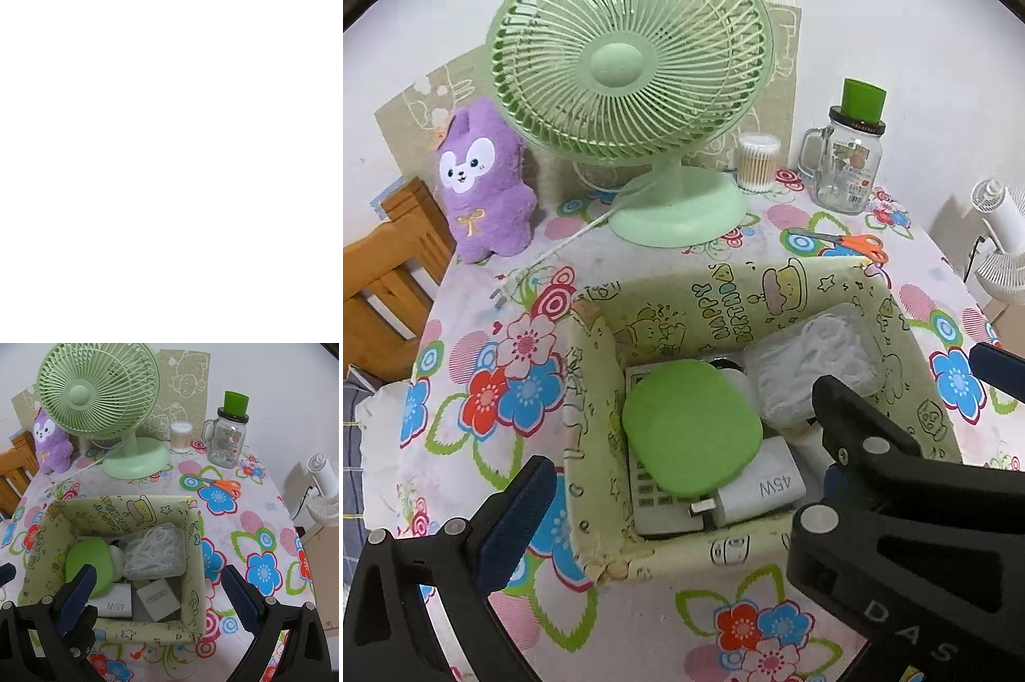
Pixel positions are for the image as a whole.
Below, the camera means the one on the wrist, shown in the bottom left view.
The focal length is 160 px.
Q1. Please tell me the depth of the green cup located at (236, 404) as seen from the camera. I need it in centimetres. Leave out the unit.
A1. 24.9

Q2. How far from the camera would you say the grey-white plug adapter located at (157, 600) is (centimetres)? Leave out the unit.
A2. 16.7

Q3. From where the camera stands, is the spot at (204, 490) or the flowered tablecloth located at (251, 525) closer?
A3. flowered tablecloth located at (251, 525)

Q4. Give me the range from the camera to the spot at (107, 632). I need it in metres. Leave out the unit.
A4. 0.099

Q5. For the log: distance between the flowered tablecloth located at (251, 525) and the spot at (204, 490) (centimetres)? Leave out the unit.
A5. 11.9

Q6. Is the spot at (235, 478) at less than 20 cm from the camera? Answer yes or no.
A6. no

